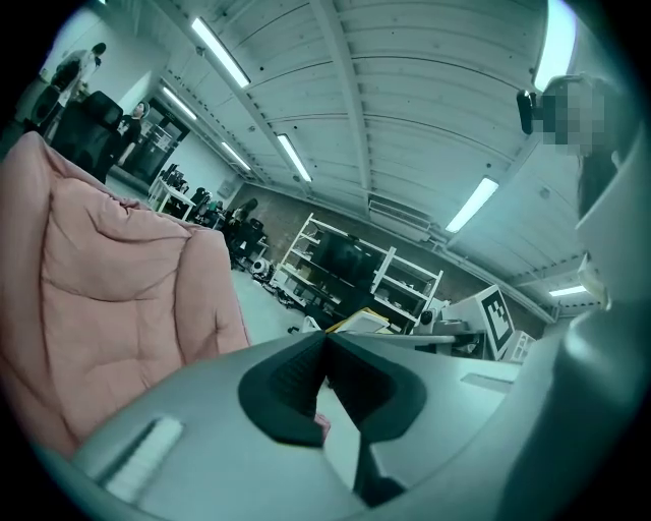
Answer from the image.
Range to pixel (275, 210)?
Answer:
approx. 4.717m
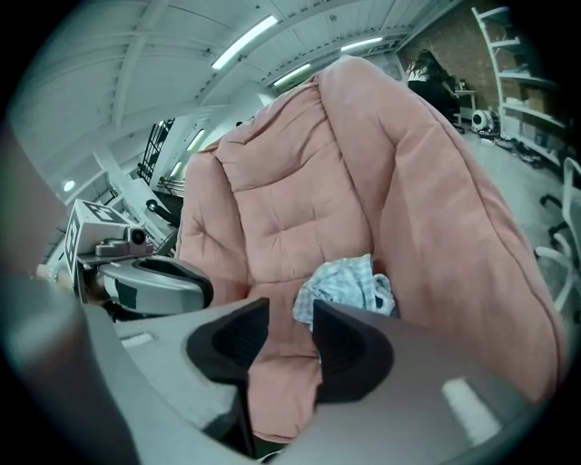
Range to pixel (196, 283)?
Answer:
approx. 0.093m
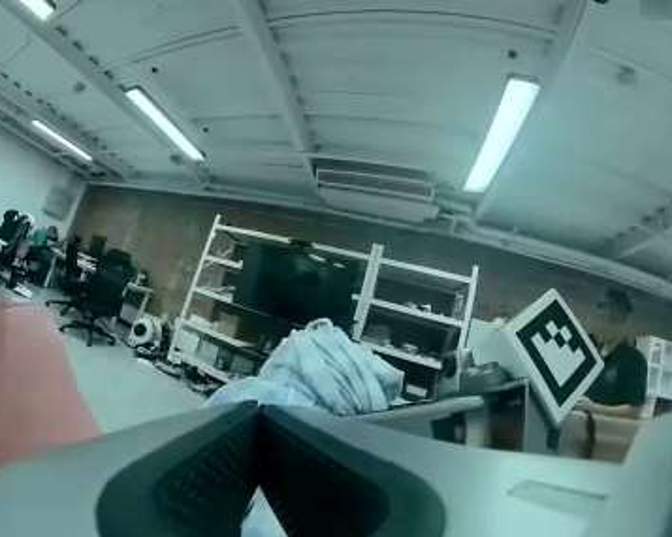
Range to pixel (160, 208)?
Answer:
approx. 4.185m
